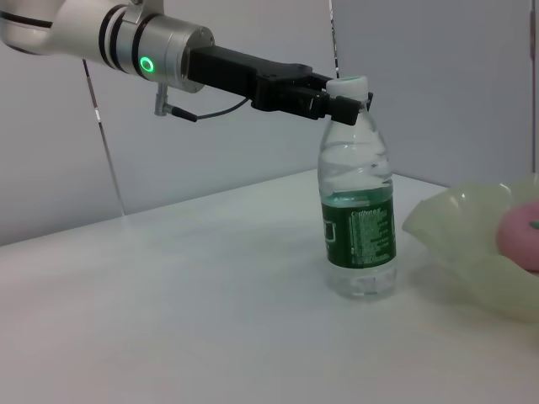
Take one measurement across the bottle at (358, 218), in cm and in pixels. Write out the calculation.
Actual size ≈ 17.7 cm
Endpoints: (345, 79), (366, 296)
Size in pixels = √((366 - 345)² + (296 - 79)²) = 218 px
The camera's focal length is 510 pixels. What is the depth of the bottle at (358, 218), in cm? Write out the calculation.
Distance from the camera = focal length × actual size / size in pixels = 510 × 17.7 / 218 = 41.4 cm
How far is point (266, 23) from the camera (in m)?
0.811
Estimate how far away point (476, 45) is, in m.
0.587
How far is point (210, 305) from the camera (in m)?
0.460
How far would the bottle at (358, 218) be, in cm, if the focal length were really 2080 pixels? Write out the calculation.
Distance from the camera = focal length × actual size / size in pixels = 2080 × 17.7 / 218 = 168.9 cm
